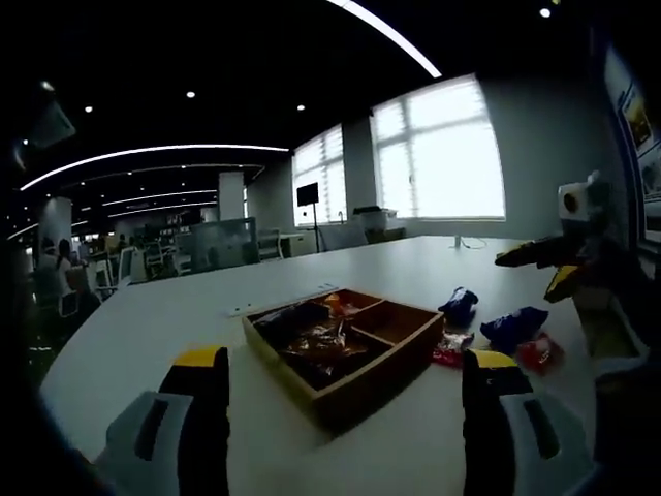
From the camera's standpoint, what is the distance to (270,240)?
3.19 meters

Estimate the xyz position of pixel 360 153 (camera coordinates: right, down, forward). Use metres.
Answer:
(0.286, -1.483, 3.045)

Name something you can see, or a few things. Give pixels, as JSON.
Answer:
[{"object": "wooden divided box", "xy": [363, 364]}]

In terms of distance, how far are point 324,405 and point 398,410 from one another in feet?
0.24

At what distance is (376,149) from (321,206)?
1.57m

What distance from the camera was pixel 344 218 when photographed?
3.58m

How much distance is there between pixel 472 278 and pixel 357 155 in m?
3.00

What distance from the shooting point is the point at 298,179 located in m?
4.47

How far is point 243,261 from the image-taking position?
1.19 meters

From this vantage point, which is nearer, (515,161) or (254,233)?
(254,233)

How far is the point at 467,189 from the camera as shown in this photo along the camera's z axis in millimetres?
2045

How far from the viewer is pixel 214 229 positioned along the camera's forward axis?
3.812 feet

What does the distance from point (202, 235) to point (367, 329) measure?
122.7 centimetres

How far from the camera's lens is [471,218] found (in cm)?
204.3

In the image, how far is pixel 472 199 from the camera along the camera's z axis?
2022mm

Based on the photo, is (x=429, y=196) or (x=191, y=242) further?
(x=429, y=196)

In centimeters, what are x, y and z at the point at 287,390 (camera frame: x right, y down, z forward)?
(-5.4, 13.7, 17.8)

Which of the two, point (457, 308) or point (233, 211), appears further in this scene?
point (233, 211)
